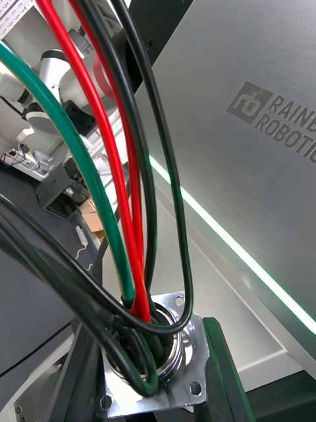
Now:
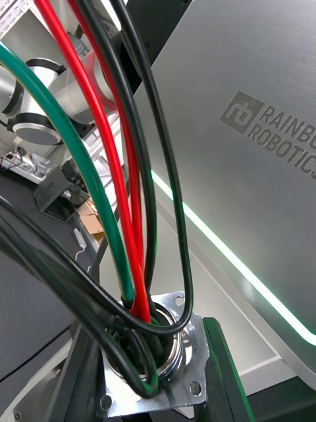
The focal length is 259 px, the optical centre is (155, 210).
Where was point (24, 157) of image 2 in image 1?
[26, 154]
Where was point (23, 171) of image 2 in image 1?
[26, 168]
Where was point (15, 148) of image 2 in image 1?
[18, 144]
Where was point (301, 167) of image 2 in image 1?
[310, 157]
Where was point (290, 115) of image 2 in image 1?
[300, 104]
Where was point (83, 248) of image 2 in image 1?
[84, 246]
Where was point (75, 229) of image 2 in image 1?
[77, 226]
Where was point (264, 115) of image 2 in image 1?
[272, 105]
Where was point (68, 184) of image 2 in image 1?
[70, 182]
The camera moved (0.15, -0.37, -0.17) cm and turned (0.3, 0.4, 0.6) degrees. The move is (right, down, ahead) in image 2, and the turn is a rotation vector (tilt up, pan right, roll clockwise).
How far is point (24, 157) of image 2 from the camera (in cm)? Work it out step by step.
In image 1: (26, 154)
Lens distortion: small
Without the rotation = (26, 154) rotated by (-0.3, -0.4, -0.6) degrees = (23, 157)
Disparity in x = 23 - 24 = -1 px, too small to triangulate
Depth by eye ≈ 238.4 cm
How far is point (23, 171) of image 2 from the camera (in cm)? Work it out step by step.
In image 1: (26, 168)
Lens distortion: small
Without the rotation = (26, 168) rotated by (-0.3, -0.4, -0.6) degrees = (23, 171)
Disparity in x = 23 - 23 = 0 px, too small to triangulate
Depth by eye ≈ 241.7 cm
